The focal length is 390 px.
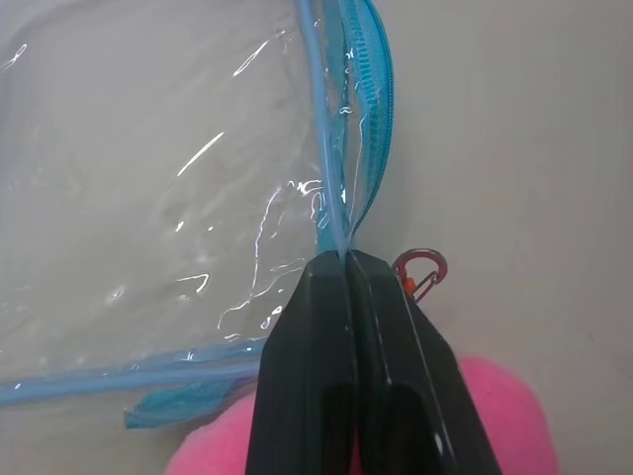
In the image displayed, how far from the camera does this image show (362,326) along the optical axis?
2.63 inches

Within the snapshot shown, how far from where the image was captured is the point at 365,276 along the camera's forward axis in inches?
2.98

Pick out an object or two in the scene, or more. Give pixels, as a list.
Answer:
- small red carabiner (420,272)

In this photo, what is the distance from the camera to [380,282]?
74mm

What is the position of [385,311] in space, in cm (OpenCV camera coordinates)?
(1.2, 1.2, 6.7)

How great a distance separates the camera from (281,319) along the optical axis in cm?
7.1

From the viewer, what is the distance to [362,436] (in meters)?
0.064

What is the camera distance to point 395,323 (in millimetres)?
66

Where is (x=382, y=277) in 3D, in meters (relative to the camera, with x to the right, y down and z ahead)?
(0.013, 0.008, 0.077)

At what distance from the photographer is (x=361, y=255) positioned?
0.089 meters

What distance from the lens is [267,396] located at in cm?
6.1
